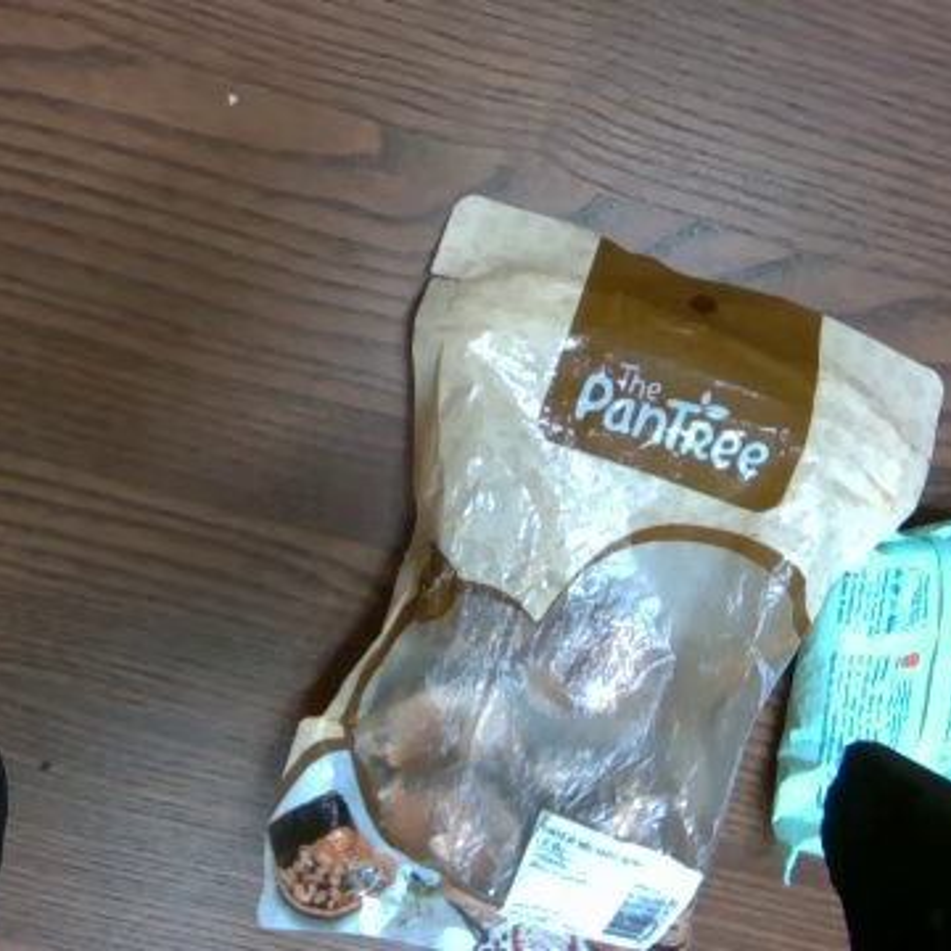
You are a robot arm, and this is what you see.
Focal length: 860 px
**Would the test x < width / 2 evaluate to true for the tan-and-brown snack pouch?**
no

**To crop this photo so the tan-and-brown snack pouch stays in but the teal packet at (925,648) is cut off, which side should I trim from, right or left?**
right

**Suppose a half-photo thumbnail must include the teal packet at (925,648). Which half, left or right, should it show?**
right

